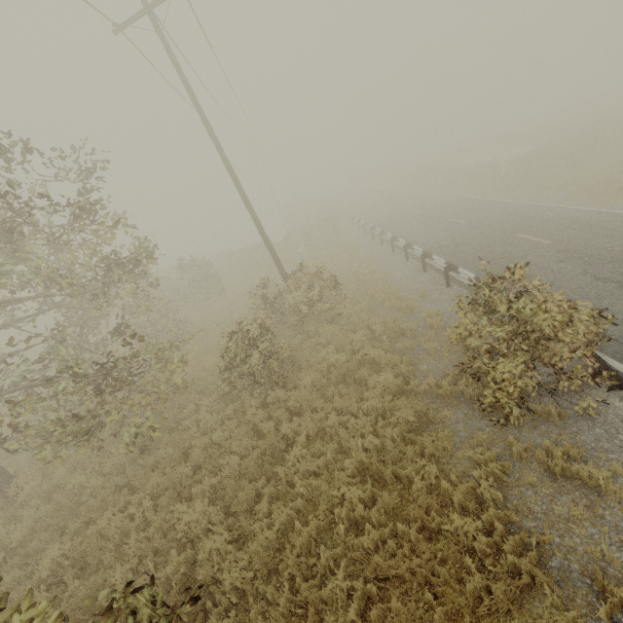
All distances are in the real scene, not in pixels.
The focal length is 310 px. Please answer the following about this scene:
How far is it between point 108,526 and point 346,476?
530cm

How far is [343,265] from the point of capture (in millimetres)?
18562

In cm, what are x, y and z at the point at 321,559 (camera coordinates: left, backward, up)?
(-17, -506, -402)

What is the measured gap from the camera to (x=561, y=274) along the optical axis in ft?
31.9

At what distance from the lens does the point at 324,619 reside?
15.1ft

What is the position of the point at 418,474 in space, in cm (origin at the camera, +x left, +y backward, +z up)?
(-191, -559, -293)

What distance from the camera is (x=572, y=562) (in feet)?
13.6

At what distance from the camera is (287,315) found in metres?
13.6

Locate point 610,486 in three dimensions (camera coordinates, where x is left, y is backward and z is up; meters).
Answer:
(-4.38, -4.55, -2.55)

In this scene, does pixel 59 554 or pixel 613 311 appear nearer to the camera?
pixel 59 554

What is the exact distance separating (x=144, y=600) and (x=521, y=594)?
189 inches

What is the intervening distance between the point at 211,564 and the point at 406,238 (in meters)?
17.1

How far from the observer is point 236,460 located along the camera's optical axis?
7.25 meters

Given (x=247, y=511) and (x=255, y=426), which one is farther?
(x=255, y=426)

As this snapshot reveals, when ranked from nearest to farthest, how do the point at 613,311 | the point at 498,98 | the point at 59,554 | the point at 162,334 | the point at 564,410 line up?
the point at 564,410
the point at 59,554
the point at 613,311
the point at 162,334
the point at 498,98

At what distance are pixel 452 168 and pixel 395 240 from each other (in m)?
16.4

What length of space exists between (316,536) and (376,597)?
4.26ft

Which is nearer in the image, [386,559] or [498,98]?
[386,559]

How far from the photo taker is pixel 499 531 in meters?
4.58

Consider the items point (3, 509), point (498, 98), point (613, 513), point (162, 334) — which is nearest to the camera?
point (613, 513)

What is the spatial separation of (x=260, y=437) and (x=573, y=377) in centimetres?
720

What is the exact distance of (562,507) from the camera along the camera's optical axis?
471 centimetres
